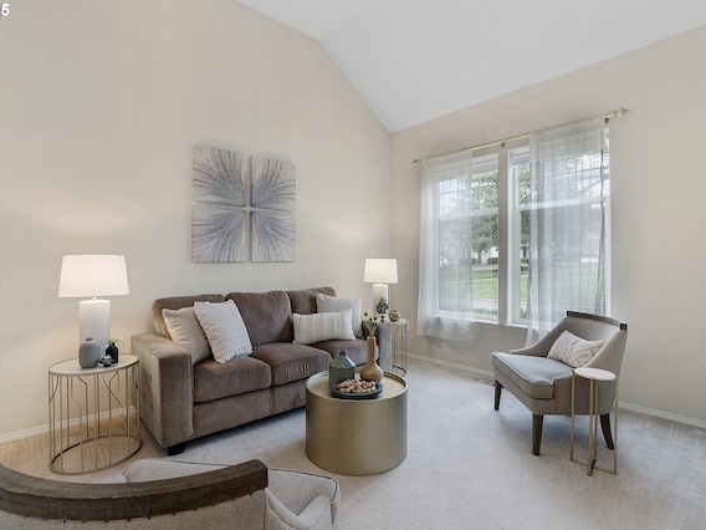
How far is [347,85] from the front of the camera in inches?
184

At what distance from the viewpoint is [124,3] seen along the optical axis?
303cm

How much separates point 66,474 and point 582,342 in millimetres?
3406

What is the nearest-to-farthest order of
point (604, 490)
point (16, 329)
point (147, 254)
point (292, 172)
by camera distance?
1. point (604, 490)
2. point (16, 329)
3. point (147, 254)
4. point (292, 172)

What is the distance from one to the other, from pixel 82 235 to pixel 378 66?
11.0 feet

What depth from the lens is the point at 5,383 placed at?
2613 millimetres

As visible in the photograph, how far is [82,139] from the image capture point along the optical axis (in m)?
2.86

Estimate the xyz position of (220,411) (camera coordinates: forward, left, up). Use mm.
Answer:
(2612, 879, -970)

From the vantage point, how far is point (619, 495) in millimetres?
2060

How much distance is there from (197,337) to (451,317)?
8.92ft

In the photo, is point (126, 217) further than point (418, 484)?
Yes

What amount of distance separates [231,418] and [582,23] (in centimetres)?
403

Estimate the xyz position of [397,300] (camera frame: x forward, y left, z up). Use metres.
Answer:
(5.07, -0.57, -0.46)

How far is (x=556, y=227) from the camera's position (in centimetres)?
356

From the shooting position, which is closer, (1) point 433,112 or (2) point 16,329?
(2) point 16,329

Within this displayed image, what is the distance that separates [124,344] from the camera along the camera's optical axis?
3067 mm

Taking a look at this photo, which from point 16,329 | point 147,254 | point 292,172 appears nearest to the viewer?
point 16,329

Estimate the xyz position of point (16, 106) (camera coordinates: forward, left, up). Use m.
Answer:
(2.61, 2.24, 1.06)

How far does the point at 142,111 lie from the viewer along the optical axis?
3.13 metres

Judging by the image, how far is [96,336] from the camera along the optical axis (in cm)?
252

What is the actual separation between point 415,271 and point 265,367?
8.46 feet

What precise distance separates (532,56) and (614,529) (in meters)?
3.60
